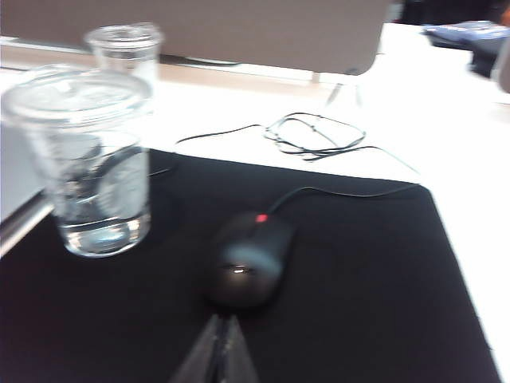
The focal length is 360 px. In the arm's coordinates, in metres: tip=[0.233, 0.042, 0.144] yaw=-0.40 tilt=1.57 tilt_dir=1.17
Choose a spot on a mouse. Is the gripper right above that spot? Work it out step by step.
Mouse: pixel (247, 262)
Going straight down, the gripper lands: below the image
Gap right in the image ≈ 0.003 m
Gap up in the image ≈ 0.126 m
Image right, in the arm's axes = (cos(yaw), sin(yaw)) = (cos(-0.40), sin(-0.40)) = (0.921, -0.389)
Image up, in the arm's axes = (-sin(yaw), cos(yaw)) = (0.389, 0.921)
Move = gap right × image right + gap up × image up = 0.003 × (0.921, -0.389) + 0.126 × (0.389, 0.921) = (0.052, 0.115) m
Target = tip + move = (0.233, 0.042) + (0.052, 0.115) = (0.285, 0.157) m
Distance to move = √(0.052² + 0.115²) = 0.126 m
Lined up (within 0.02 m)? 0.126 ≥ 0.02, so no
